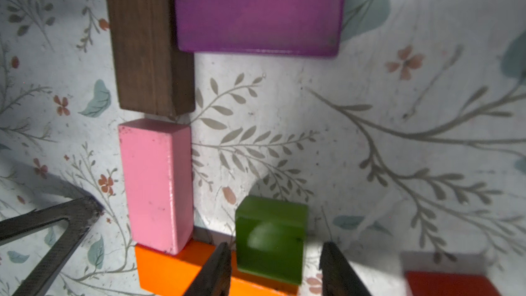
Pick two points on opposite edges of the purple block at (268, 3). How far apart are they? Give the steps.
Real size ≈ 5.8 cm
Opposite edges: (175, 3), (343, 3)
Size in pixels = 343 − 175 = 168 px
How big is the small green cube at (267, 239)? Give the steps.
Real size ≈ 3.0 cm
Opposite edges: (236, 236), (303, 243)
Size in pixels = √((303 − 236)² + (243 − 236)²) = 67 px
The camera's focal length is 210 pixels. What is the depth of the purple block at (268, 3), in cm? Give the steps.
Distance from the camera = focal length × real size / size in pixels = 210 × 5.8 / 168 = 7.2 cm
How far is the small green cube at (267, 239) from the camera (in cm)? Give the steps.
Distance from the camera = focal length × real size / size in pixels = 210 × 3.0 / 67 = 9.4 cm
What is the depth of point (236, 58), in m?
0.090
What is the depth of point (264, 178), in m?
0.099
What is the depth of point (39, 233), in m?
0.161
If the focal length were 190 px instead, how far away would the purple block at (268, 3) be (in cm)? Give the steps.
Distance from the camera = focal length × real size / size in pixels = 190 × 5.8 / 168 = 6.6 cm
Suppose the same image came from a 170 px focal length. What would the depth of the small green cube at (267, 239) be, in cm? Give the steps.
Distance from the camera = focal length × real size / size in pixels = 170 × 3.0 / 67 = 7.6 cm
